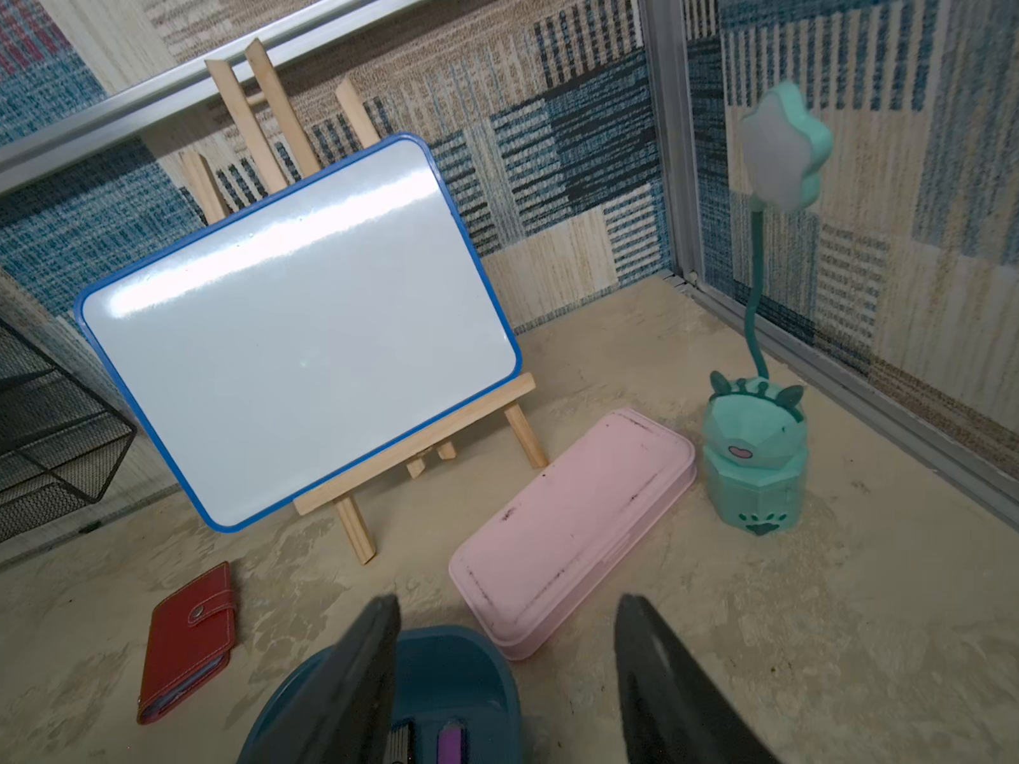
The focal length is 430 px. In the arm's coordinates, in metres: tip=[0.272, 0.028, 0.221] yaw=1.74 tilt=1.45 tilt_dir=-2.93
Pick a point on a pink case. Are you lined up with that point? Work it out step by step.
Pink case: at (537, 558)
Spot straight below the gripper: below the picture
Error right in the picture ≈ -0.040 m
Error up in the picture ≈ 0.140 m
Picture right, in the arm's axes = (cos(yaw), sin(yaw)) = (cos(1.74), sin(1.74)) = (-0.168, 0.986)
Picture up, in the arm's axes = (-sin(yaw), cos(yaw)) = (-0.986, -0.168)
Move = error right × picture right + error up × picture up = -0.040 × (-0.168, 0.986) + 0.140 × (-0.986, -0.168) = (-0.131, -0.063) m
Target = tip + move = (0.272, 0.028) + (-0.131, -0.063) = (0.141, -0.035) m
Distance to move = √((-0.131)² + (-0.063)²) = 0.145 m
Lined up (within 0.02 m)? 0.145 ≥ 0.02, so no
